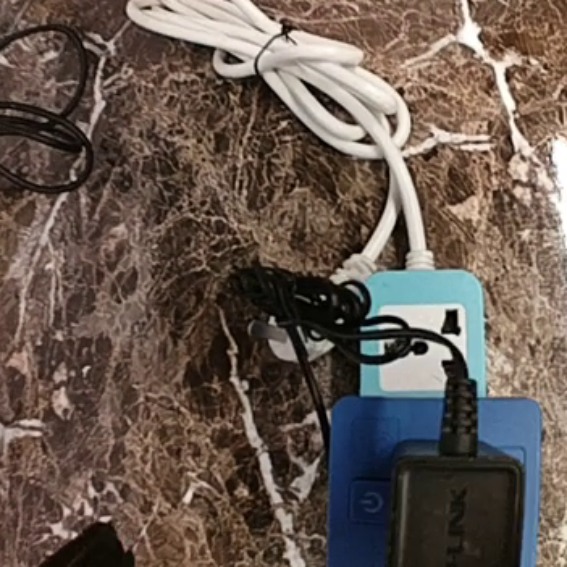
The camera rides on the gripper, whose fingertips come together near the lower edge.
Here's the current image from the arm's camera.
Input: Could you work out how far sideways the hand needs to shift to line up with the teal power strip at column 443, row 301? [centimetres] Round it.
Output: 4 cm right, more or less.
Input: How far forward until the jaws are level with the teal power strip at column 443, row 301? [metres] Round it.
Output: The teal power strip at column 443, row 301: 0.13 m.
